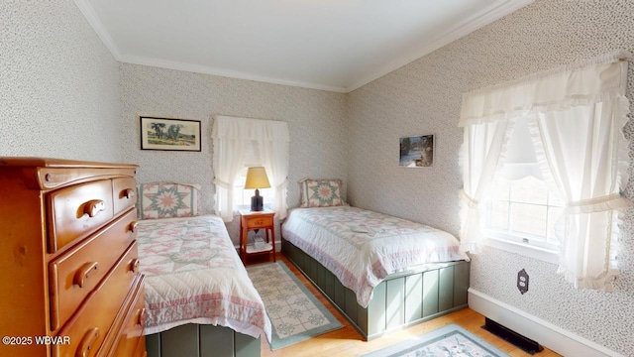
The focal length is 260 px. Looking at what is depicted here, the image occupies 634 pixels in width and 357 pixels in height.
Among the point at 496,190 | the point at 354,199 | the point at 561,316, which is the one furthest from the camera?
the point at 354,199

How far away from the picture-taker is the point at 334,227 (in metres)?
2.62

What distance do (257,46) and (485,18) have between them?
2175 mm

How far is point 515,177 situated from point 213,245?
8.14ft

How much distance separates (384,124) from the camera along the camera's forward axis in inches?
136

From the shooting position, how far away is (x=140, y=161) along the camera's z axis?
10.6 ft

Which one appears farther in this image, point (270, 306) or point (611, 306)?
point (270, 306)

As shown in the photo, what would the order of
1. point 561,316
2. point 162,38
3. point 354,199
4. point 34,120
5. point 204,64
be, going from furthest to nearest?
point 354,199 → point 204,64 → point 162,38 → point 561,316 → point 34,120

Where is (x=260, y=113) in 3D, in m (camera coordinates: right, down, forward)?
(-0.82, -0.94, 3.75)

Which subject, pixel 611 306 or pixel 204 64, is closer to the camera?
pixel 611 306

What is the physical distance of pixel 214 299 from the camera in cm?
143

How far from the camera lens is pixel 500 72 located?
6.95 feet

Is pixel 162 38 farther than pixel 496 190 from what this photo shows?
Yes

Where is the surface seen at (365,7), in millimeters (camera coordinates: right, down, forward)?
(398, -1417, 2154)

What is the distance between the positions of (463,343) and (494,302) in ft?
1.76

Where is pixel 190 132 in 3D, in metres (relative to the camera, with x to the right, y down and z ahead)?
(-1.66, -0.61, 3.41)

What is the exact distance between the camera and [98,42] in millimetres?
2463

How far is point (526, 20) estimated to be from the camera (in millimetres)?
1953

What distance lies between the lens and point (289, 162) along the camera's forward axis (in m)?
3.93

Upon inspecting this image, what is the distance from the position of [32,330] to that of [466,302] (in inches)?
112

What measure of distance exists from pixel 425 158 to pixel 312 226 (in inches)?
56.8

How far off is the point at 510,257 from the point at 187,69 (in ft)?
13.2

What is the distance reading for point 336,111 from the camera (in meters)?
4.26
